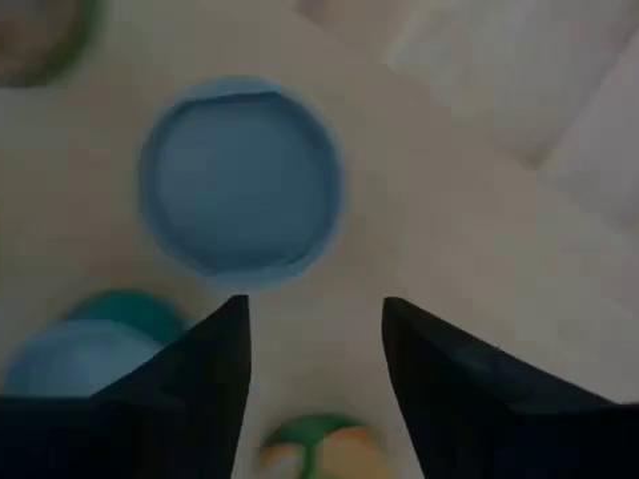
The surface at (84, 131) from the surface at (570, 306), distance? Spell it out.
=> Two hundred millimetres
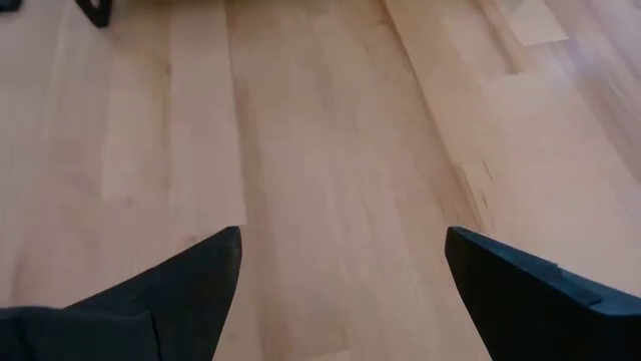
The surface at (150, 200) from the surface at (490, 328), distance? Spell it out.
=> One hundred ninety-eight millimetres
